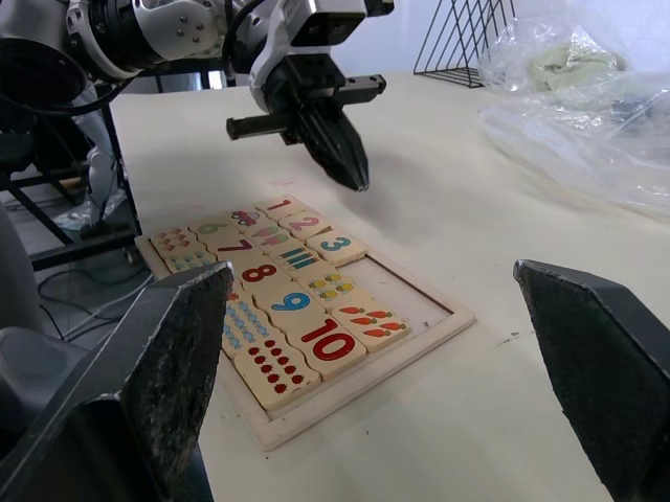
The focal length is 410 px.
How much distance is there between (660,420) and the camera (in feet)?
0.19

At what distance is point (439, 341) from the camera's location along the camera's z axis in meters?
0.21

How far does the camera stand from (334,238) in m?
0.29

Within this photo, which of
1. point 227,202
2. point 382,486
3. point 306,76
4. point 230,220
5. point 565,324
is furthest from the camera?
point 227,202

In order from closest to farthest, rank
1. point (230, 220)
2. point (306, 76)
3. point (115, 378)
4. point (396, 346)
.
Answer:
1. point (115, 378)
2. point (396, 346)
3. point (306, 76)
4. point (230, 220)

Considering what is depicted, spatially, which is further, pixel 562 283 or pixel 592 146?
pixel 592 146

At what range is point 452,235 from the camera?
0.30 metres

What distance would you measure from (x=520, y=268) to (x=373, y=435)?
10.1 centimetres

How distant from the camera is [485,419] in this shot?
0.17 meters

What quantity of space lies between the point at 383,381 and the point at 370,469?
0.04 metres

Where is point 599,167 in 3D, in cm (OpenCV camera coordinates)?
(25.2, -7.8, 38.1)

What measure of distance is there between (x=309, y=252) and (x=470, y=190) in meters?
0.17

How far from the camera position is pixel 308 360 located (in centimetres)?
18.9

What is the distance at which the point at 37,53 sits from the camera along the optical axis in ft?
0.99

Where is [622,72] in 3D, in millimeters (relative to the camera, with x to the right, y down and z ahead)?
(400, -246, 555)

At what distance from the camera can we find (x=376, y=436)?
162mm

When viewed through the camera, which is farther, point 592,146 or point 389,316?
point 592,146

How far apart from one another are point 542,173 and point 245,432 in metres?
0.36

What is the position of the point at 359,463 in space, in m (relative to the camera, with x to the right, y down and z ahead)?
(0.010, 0.081, 0.153)

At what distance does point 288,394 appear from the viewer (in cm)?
17.3

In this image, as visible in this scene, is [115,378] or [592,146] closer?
[115,378]

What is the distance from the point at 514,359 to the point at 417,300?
0.06 metres

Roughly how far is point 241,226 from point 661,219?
0.32m
